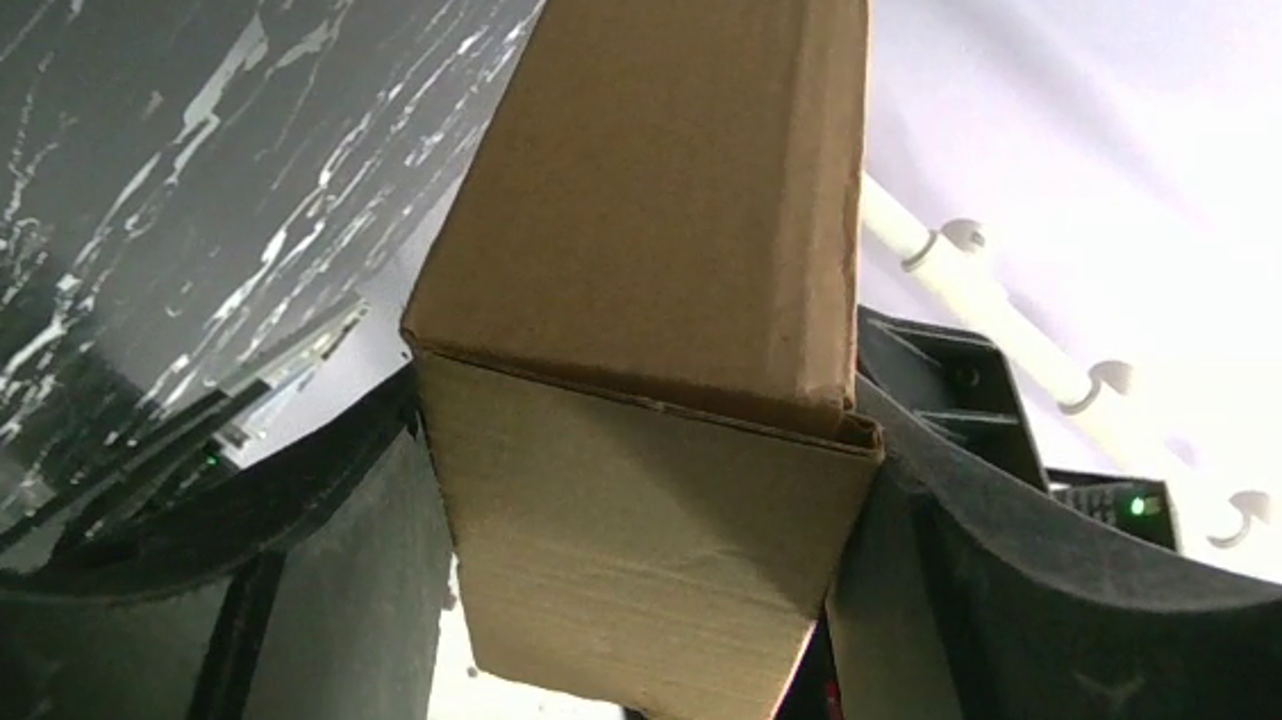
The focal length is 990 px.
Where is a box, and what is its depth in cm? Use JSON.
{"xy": [628, 316], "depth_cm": 10.4}
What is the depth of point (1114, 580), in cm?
6.4
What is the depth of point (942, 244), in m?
0.632
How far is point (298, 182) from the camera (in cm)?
30.5
